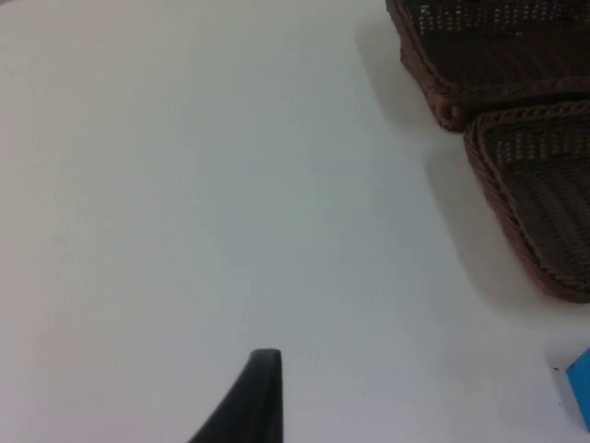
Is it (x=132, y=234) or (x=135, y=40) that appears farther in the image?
(x=135, y=40)

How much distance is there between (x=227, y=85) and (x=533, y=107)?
12.21 inches

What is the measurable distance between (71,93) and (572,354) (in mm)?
536

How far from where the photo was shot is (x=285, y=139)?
570 mm

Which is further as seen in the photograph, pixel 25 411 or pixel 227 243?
pixel 227 243

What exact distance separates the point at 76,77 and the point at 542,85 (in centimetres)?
47.4

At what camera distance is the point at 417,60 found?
0.536 metres

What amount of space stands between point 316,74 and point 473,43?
0.180 m

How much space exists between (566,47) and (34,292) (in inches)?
23.70

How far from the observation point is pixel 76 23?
0.675 m

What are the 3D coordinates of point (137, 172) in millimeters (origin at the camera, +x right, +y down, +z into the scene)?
(-153, -57, 539)

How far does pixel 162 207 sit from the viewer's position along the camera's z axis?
51.5 cm

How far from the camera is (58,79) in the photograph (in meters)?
0.614

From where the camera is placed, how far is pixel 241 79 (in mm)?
623

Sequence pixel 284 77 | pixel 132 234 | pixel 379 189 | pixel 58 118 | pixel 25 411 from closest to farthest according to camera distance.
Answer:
pixel 25 411
pixel 132 234
pixel 379 189
pixel 58 118
pixel 284 77

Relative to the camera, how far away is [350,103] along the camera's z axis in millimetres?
604

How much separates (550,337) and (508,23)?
38.1cm

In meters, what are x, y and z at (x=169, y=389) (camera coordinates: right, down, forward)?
(-0.095, 0.115, 0.416)

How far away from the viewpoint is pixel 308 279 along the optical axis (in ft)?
1.556

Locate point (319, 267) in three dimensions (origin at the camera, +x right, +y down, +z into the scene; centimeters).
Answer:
(1.8, 3.0, 48.1)

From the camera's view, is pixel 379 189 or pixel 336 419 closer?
pixel 336 419

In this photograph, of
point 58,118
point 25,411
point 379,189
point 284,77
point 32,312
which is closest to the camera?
point 25,411

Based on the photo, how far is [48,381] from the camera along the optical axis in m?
0.416
